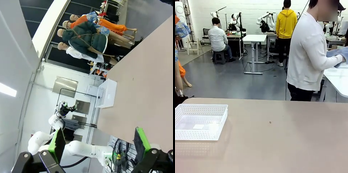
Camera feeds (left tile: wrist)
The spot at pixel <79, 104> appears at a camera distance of 417 cm.
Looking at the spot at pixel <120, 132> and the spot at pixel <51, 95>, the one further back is the spot at pixel <51, 95>.
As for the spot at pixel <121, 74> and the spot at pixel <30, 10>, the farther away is the spot at pixel <30, 10>.
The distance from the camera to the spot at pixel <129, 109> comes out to 69 cm.
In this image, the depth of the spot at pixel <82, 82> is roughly 434 cm.
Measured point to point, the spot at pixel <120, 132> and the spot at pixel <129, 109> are 15 cm apart.
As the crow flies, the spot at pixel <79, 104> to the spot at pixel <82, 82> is 74 cm.
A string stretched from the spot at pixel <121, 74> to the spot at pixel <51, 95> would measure 346 cm.
